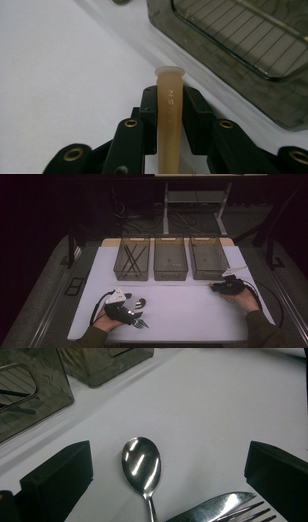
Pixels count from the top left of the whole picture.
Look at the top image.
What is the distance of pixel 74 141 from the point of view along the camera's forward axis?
4.55 inches

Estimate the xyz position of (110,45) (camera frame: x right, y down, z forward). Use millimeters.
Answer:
(-42, -40, 150)

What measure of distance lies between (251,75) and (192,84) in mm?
43

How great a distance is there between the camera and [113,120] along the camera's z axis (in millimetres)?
120

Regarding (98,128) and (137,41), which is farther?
(137,41)

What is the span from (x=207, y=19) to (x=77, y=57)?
128 millimetres

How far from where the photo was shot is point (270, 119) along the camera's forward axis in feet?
0.358

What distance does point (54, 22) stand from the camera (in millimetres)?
169

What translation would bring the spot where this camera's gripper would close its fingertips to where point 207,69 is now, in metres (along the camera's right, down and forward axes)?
(0.036, -0.021, 0.019)

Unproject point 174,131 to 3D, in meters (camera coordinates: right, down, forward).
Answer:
(0.011, 0.023, 0.082)

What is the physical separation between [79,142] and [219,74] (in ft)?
0.385

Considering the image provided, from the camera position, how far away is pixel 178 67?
13.1cm

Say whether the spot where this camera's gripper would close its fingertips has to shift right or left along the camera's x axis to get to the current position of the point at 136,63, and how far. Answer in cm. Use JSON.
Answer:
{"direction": "left", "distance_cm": 2.4}

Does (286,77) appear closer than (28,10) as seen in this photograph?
Yes

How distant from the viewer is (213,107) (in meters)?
0.117

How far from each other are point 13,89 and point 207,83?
0.168 m

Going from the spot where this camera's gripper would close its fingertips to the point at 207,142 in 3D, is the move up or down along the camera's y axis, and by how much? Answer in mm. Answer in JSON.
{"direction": "down", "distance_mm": 19}

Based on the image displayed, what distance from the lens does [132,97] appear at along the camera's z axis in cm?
12.6

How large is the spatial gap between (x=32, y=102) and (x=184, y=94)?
0.419 ft

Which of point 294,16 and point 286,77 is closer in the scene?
point 286,77

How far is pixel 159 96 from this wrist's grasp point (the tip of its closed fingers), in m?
0.027

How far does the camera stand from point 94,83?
5.28 inches

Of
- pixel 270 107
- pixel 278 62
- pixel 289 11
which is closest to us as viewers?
pixel 270 107

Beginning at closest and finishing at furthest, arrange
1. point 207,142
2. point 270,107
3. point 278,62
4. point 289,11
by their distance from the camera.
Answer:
point 207,142 < point 270,107 < point 278,62 < point 289,11

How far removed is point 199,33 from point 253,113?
0.069m

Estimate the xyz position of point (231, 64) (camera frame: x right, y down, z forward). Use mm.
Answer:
(51, -15, 103)

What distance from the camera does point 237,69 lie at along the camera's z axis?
102 millimetres
